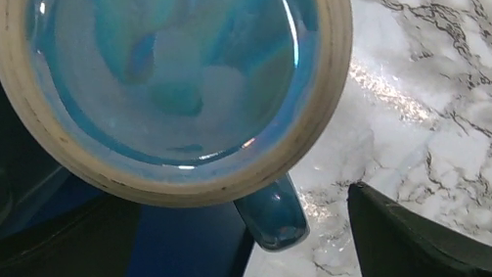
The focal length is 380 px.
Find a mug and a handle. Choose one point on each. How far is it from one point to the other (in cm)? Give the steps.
Mug: at (170, 41), depth ≈ 8.5 cm
Handle: at (272, 213), depth ≈ 11.9 cm
Gap in the image plane ≈ 5.0 cm
Depth gap = 11.9 - 8.5 = 3.4 cm
Distance = √(gap in the image plane² + depth gap²) = √(5.0² + 3.4²) = 6.0 cm
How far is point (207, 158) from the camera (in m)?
0.093
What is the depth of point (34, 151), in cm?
14.5
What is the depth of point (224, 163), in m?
0.094
